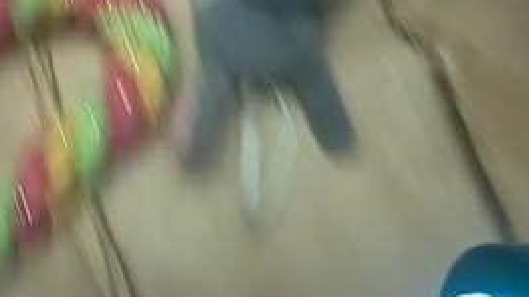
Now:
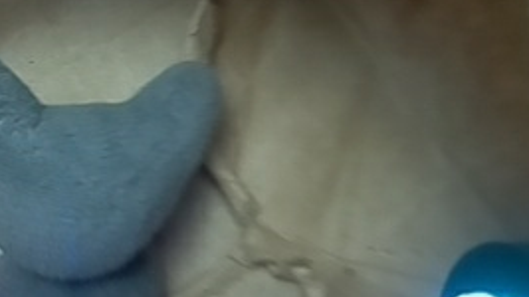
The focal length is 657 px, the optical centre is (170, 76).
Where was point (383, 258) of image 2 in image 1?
[496, 33]
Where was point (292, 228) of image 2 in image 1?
[426, 3]
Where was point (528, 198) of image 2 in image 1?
out of view
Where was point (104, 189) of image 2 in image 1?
out of view
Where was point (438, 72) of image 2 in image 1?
out of view
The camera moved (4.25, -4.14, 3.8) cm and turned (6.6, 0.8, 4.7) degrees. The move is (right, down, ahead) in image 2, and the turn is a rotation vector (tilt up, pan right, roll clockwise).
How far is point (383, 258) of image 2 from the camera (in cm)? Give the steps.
In image 1: (496, 33)
Lens distortion: too large to triangulate
Estimated depth ≈ 15.4 cm
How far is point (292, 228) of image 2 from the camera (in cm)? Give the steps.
In image 1: (426, 3)
Lens distortion: small
With the camera's turn undone = (426, 3) rotated by (-6.6, -0.8, -4.7) degrees = (410, 59)
Disparity in y = 59 − 228 = -169 px
Pixels from centre = 59 − 76 = -17 px
Depth = (focal length × move down − pixels from centre × move ahead) ÷ disparity = (657 × (-4.14) − (-17) × 3.8) ÷ (-169) = (-2719.98 − (-64.6)) ÷ (-169) = -2655.38 ÷ (-169) = 15.7 cm
